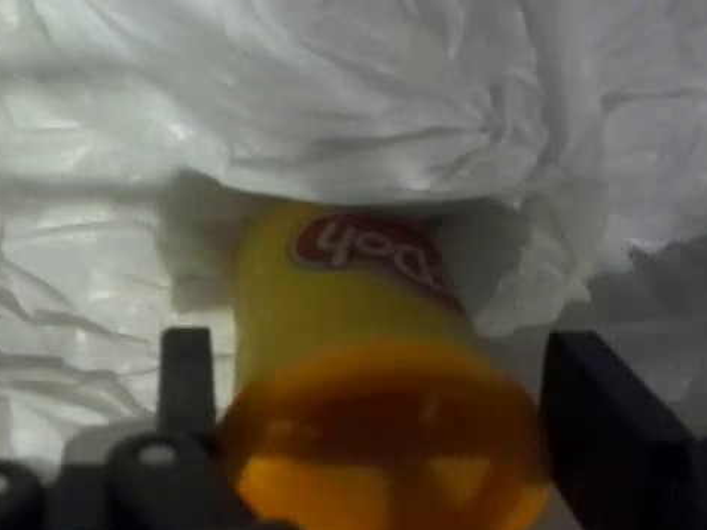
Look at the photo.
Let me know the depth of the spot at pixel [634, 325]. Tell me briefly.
Estimated at 21.2 cm.

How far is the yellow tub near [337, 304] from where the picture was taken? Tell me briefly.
Roughly 16.8 cm from the viewpoint.

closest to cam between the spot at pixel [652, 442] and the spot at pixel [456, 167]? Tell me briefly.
The spot at pixel [652, 442] is closer.

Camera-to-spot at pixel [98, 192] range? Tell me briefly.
I'd estimate 19.3 cm.

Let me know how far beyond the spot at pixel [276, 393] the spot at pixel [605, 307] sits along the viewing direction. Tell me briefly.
Around 5.4 cm deeper.

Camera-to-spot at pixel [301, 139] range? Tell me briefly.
About 18.2 cm from the camera.

